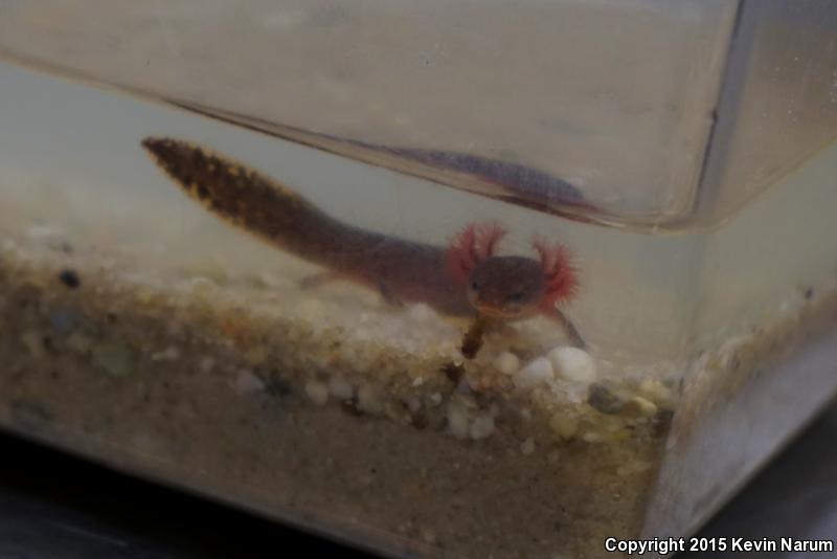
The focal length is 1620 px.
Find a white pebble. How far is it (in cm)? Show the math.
Location: (573, 364)
Edges: (549, 353), (595, 375)
Size in the image = sqrt((595 - 549)**2 + (375 - 353)**2) = 51 px
Physical size ~ 1.2 cm
Distance = focal length * physical size / size in the image = 1620 * 1.2 / 51 = 38.1 cm
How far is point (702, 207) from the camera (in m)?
0.361
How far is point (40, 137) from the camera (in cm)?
42.4
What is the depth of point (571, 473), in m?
0.390
